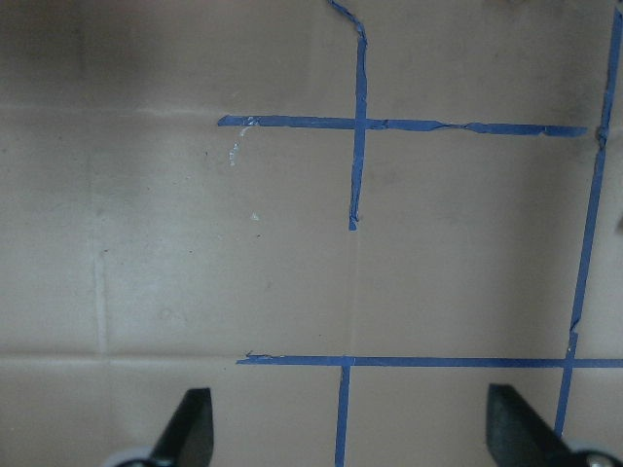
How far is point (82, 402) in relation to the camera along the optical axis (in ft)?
1.541

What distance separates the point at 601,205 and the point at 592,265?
0.202 feet

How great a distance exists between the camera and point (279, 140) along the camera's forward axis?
1.402 ft

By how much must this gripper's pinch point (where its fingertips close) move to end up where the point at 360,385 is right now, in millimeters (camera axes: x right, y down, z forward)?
(38, 104, 319)

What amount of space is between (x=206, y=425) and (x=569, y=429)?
0.506 meters

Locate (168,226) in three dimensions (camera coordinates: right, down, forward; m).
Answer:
(-0.140, -0.007, 0.438)

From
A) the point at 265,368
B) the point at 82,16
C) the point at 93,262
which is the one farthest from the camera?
the point at 265,368

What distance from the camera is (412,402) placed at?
485 mm

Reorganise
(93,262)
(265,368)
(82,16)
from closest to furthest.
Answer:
(82,16)
(93,262)
(265,368)

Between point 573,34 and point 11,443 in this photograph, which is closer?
point 573,34

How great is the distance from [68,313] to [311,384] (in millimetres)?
256

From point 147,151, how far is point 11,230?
15.4 cm

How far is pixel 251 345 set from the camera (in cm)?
46.6

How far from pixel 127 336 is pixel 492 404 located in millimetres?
404

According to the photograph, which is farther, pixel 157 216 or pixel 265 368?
pixel 265 368

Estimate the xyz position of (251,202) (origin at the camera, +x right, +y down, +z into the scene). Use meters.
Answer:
(-0.060, -0.030, 0.437)

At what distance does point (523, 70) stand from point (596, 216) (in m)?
0.165

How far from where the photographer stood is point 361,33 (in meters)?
0.411

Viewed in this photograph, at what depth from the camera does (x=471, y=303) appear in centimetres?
46.7

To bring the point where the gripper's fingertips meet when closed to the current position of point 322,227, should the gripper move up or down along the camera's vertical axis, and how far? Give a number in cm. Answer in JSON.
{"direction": "up", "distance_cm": 6.4}

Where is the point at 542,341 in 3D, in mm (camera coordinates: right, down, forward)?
(242, 115, 478)

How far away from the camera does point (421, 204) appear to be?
17.51 inches

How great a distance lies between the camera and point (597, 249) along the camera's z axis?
46.1 cm

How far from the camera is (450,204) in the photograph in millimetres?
446

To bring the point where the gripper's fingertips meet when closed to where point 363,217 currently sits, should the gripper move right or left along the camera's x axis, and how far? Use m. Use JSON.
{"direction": "right", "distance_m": 0.037}

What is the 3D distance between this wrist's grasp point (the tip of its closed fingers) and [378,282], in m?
0.303
